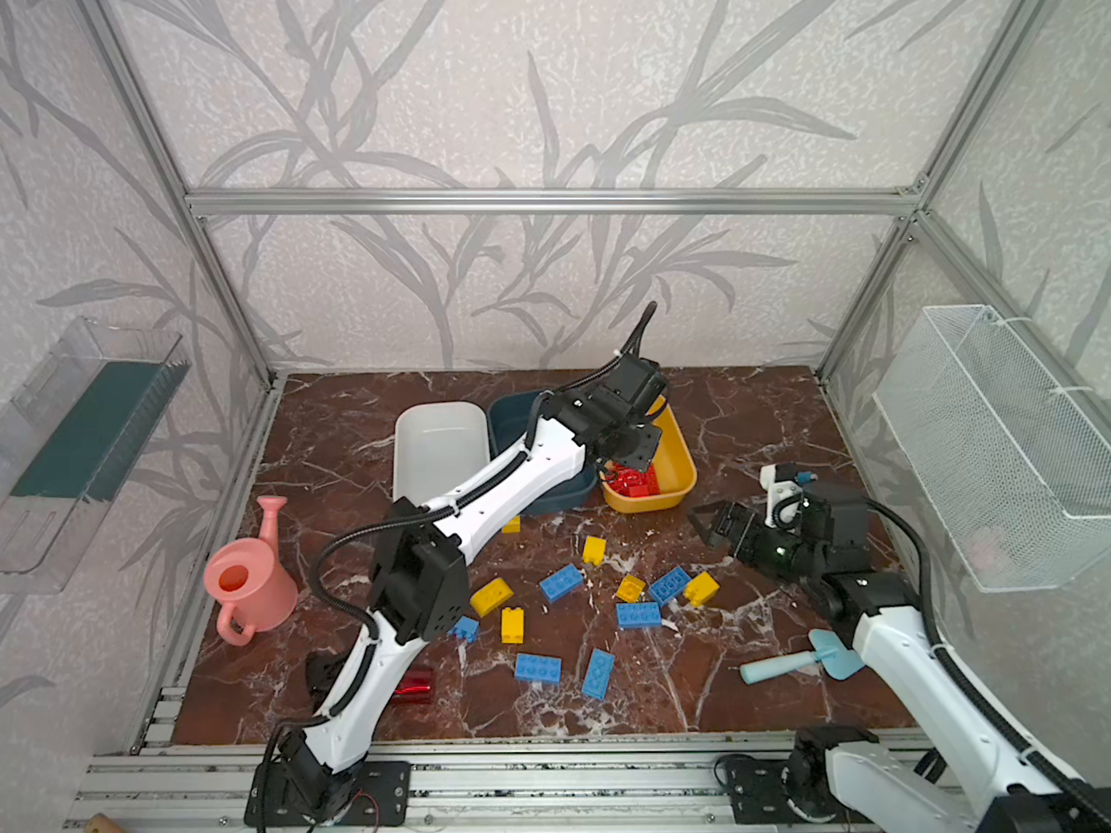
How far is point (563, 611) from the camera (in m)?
0.909
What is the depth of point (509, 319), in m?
1.172
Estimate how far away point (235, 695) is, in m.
0.834
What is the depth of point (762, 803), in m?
0.741
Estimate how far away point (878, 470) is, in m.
1.111
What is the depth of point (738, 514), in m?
0.746
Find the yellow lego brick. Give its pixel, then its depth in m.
(512, 621), 0.869 m
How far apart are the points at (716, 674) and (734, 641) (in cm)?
6.1
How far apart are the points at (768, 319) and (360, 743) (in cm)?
102.8
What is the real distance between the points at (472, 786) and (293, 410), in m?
0.755
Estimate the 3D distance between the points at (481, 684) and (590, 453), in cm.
41.8
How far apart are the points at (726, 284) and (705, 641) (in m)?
0.646
